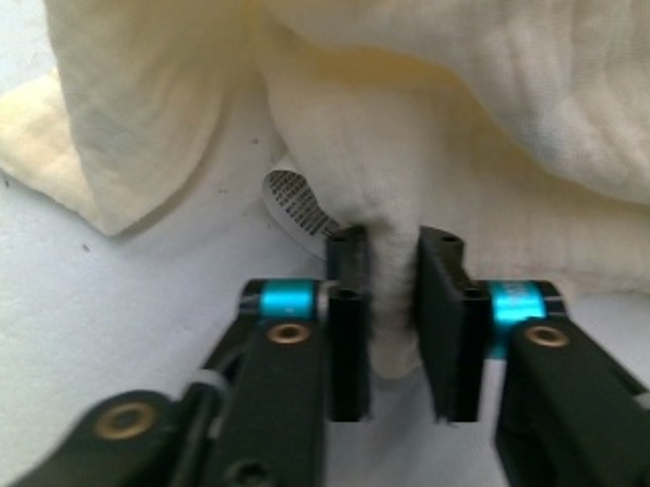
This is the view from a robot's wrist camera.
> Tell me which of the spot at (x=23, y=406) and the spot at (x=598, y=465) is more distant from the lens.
The spot at (x=23, y=406).
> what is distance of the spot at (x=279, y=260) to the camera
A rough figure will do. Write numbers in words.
Five inches.
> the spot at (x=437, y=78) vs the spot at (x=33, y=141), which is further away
The spot at (x=33, y=141).
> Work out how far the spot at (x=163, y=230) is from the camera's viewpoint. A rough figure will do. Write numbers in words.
Five inches.
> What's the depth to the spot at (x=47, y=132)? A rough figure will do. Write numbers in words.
Five inches.
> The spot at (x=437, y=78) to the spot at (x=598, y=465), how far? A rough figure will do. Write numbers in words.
Three inches.
